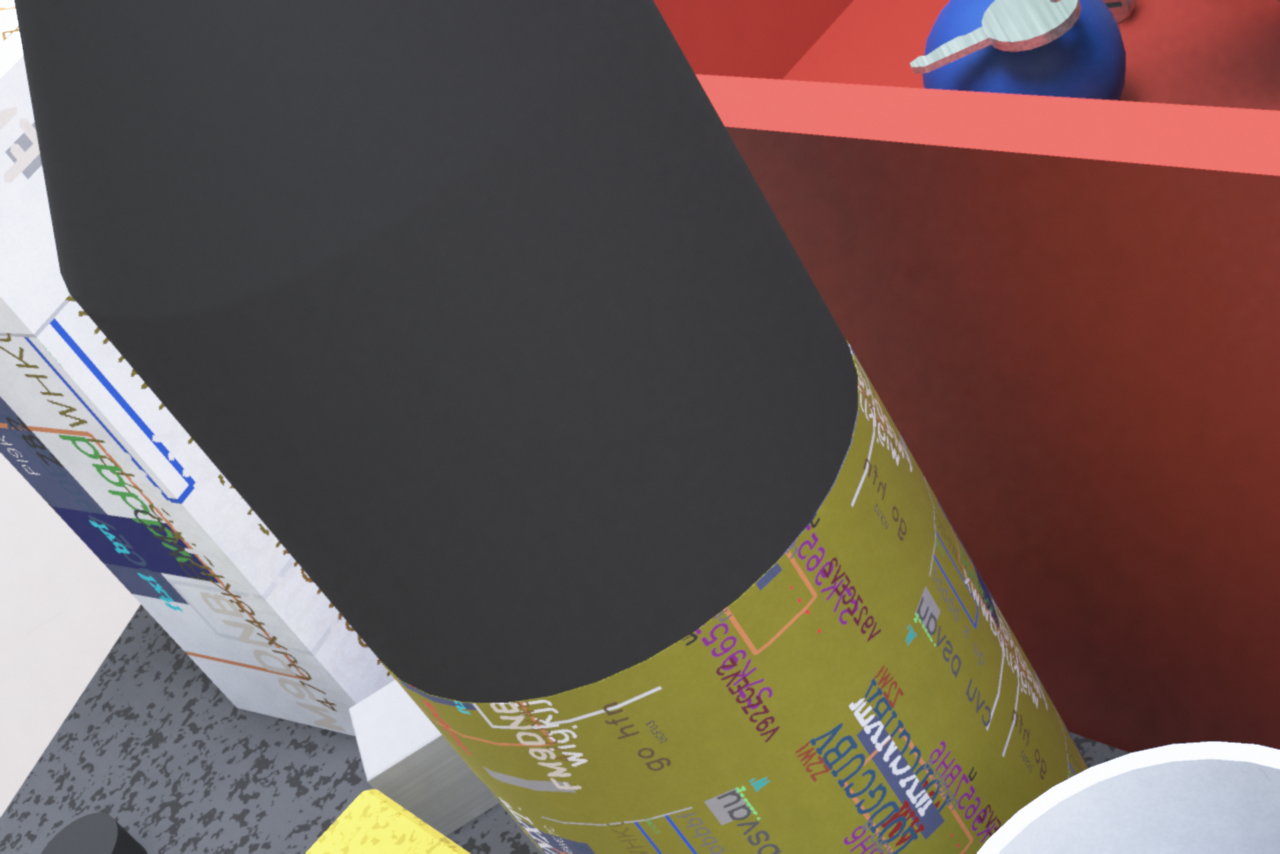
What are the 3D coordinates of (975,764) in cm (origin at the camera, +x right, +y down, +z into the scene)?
(5.3, 5.3, 32.7)

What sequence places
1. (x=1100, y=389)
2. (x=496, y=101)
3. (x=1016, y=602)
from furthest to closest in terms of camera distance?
(x=1016, y=602) → (x=1100, y=389) → (x=496, y=101)

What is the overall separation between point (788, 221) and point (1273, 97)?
0.26 metres

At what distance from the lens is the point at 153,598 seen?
0.56 metres

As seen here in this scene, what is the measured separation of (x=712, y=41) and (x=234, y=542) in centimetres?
26.3

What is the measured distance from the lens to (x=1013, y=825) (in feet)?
1.02

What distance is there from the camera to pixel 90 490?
52.6 cm

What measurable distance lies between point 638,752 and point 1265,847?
0.10 m

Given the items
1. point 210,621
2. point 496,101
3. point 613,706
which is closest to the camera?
point 496,101

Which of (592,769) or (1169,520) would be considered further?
(1169,520)

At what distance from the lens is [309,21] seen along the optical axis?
24.2cm

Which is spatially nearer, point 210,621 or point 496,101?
point 496,101

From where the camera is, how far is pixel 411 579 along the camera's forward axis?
280 millimetres

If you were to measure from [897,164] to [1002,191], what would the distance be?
0.02m

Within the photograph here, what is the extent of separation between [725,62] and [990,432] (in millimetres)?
340

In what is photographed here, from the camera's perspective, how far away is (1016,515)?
0.39 metres

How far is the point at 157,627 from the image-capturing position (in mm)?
653

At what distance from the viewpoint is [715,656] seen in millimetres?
290

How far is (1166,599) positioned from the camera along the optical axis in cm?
37.7

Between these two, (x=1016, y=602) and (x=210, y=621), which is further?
(x=210, y=621)

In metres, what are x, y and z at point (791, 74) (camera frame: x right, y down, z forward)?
(0.052, -0.120, 0.706)

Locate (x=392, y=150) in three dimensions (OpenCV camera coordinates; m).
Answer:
(-0.029, -0.033, 0.243)

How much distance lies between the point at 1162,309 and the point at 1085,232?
0.055ft
